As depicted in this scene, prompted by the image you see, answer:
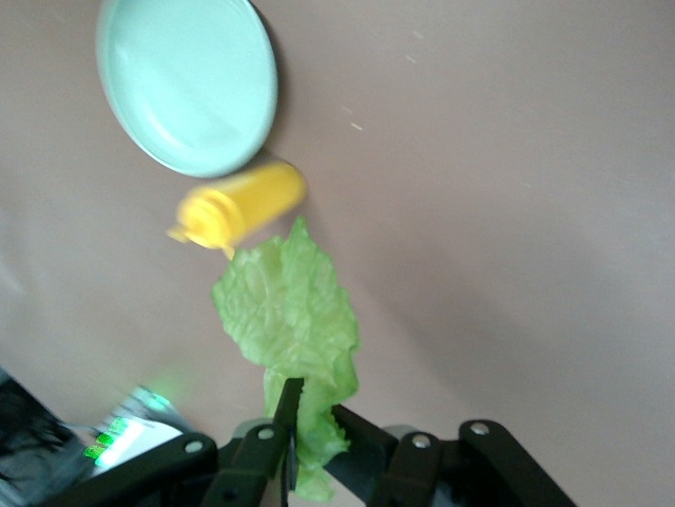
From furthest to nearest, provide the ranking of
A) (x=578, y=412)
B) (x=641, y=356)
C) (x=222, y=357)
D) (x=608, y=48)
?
(x=222, y=357) > (x=578, y=412) > (x=641, y=356) > (x=608, y=48)

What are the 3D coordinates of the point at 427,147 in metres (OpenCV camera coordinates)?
(0.082, -0.102, 0.384)

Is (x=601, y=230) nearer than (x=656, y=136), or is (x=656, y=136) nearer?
(x=656, y=136)

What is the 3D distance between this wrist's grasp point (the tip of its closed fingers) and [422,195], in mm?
282

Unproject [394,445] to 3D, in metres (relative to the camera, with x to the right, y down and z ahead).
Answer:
(0.015, 0.052, 0.111)

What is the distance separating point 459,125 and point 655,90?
0.15m

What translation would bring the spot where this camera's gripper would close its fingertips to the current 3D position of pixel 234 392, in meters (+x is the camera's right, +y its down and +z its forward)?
(-0.143, 0.139, 0.428)

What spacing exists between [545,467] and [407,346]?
0.22 metres

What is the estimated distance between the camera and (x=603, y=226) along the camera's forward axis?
0.36 m

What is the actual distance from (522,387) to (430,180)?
253 mm

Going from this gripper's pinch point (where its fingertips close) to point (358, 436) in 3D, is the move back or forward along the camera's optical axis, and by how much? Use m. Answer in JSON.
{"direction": "back", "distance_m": 0.044}

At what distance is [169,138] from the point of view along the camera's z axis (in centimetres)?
45.1

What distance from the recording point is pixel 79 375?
0.69m

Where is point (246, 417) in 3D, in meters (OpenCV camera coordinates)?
(-0.140, 0.241, 0.604)

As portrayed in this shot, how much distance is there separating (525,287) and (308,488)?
335 millimetres

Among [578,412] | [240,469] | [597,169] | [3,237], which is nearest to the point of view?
[240,469]

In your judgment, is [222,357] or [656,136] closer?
[656,136]

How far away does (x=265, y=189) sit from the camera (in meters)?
0.36

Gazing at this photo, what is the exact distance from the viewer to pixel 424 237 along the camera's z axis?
418mm

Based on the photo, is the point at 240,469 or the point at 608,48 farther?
the point at 608,48

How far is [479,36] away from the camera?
0.34m

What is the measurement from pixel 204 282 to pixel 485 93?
0.39m

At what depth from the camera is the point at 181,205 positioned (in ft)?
1.62

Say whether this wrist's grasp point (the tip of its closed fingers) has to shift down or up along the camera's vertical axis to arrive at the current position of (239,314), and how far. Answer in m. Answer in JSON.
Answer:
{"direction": "up", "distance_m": 0.038}

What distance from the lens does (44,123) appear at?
1.673ft

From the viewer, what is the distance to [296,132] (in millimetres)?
416

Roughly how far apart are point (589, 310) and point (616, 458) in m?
0.19
